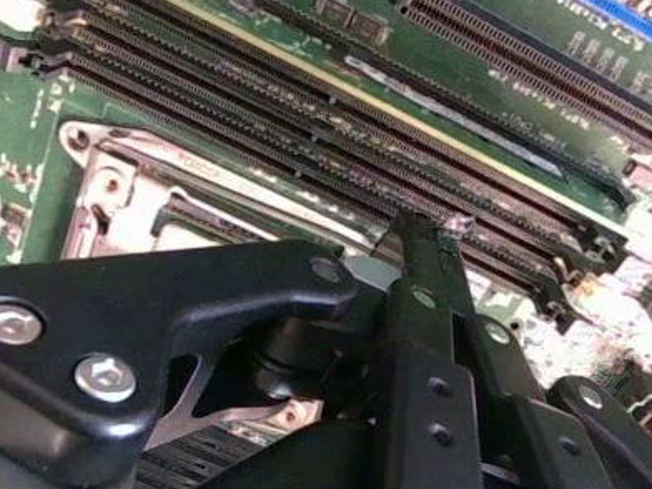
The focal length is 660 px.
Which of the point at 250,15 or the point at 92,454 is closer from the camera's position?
the point at 92,454

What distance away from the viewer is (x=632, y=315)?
0.579ft

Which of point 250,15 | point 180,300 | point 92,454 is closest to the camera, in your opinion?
point 92,454

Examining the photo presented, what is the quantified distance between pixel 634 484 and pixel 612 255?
7.3 centimetres

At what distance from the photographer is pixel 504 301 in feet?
0.586

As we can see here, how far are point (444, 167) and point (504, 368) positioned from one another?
64mm

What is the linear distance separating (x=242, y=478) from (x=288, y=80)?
0.347 feet

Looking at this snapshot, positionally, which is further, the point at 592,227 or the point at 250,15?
the point at 592,227

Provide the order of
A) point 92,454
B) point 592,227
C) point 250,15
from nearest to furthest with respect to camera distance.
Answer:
point 92,454 → point 250,15 → point 592,227

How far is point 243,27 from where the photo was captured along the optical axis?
0.414 feet

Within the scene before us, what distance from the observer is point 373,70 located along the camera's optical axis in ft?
0.471

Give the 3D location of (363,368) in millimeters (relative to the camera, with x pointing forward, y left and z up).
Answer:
(106, -6, -20)

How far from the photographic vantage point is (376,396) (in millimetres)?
90

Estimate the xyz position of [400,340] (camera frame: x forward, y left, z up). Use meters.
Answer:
(0.099, -0.011, -0.015)

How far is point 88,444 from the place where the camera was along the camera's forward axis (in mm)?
66

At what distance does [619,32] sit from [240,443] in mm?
157

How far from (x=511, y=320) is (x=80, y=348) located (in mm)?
132

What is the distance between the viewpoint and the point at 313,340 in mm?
106

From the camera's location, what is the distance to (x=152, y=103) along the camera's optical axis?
0.163m

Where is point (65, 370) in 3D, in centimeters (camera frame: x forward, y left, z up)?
(7.1, 2.8, -1.3)

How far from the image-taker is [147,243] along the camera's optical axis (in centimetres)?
17.5

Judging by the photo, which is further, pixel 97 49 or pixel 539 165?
pixel 97 49

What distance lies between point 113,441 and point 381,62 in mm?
110
